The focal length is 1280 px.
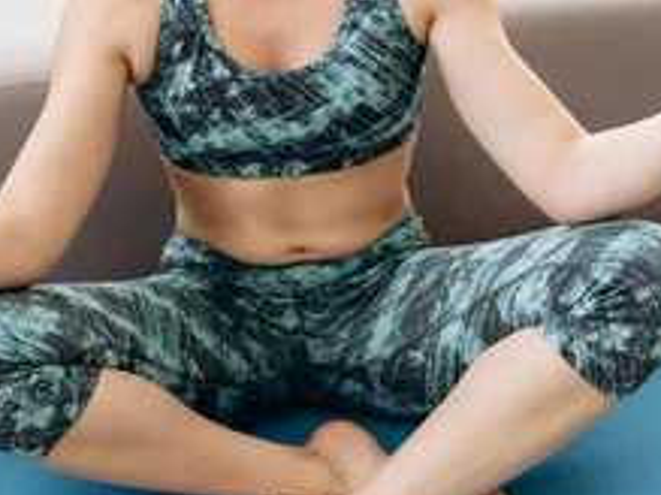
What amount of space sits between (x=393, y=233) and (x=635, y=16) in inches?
20.3

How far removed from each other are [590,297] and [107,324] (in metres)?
0.43

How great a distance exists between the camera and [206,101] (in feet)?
4.02

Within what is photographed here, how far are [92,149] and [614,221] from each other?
486mm

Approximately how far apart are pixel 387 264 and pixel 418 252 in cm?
4

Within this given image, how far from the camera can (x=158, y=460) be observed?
1.19 m

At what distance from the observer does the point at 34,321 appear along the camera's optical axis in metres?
1.14

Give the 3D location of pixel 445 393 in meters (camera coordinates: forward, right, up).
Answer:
(1.27, 0.11, -0.14)

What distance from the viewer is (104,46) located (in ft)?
3.97

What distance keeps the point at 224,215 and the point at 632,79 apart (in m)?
0.64

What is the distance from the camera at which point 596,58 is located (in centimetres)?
165

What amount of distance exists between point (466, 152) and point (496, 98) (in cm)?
45

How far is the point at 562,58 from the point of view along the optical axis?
5.40ft

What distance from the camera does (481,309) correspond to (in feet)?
4.00

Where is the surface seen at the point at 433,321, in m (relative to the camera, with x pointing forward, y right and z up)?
(1.25, 0.10, -0.07)

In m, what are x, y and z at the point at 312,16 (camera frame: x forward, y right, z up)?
(1.22, -0.02, 0.22)

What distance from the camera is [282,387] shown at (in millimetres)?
1357

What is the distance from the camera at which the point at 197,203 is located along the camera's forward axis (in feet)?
4.32
